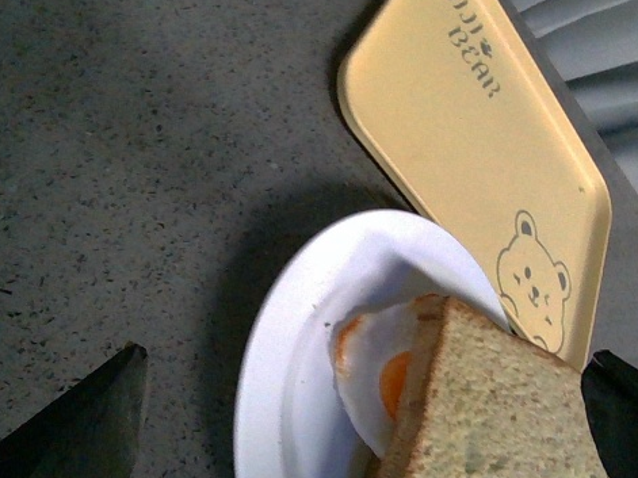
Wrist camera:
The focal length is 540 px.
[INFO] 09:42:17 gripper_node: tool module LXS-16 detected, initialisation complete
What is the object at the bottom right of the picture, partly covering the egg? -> It is a slice of bread.
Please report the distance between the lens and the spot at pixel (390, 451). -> 22.8cm
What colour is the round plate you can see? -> White.
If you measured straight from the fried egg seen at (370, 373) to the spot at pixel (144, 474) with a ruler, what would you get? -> 11.1cm
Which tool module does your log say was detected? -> The log says tool module LXS-16 was detected.
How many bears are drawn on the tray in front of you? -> One bear.
